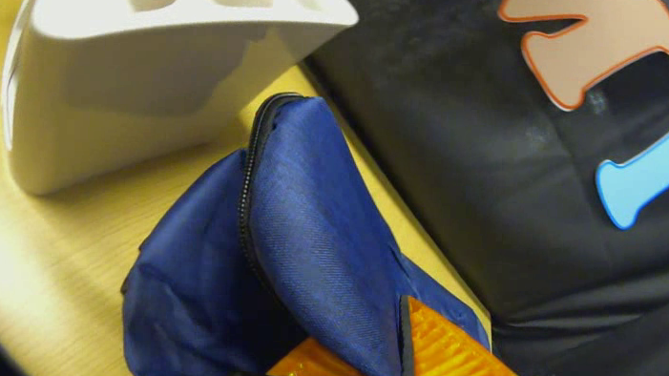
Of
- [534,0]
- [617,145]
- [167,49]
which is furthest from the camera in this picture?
[617,145]

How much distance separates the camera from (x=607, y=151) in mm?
366

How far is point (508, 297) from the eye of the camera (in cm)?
57.0

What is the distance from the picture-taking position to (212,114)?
0.25 m

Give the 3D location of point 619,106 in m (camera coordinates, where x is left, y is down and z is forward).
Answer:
(-0.464, -0.153, 0.323)

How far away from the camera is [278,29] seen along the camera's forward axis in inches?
6.31

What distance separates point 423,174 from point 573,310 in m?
0.53

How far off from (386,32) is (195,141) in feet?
1.23

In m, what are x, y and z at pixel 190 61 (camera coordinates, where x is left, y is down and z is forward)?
(0.083, -0.075, 0.141)

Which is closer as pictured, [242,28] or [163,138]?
[242,28]

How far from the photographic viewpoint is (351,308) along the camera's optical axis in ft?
0.31

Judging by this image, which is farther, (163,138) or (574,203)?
(574,203)

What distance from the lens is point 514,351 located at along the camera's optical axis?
0.62 m

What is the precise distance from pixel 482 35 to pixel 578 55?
16.6cm

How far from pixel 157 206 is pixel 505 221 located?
548 mm

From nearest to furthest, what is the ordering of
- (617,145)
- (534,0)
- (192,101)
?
(192,101)
(534,0)
(617,145)

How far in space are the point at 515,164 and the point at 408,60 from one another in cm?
27.7

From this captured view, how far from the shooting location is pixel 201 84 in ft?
0.59

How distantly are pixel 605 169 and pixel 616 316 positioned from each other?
0.48 metres

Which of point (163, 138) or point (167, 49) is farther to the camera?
point (163, 138)

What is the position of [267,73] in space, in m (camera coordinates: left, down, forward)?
(0.059, -0.105, 0.234)

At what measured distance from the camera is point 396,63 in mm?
476

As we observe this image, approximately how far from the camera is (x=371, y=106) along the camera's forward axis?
53.8 cm
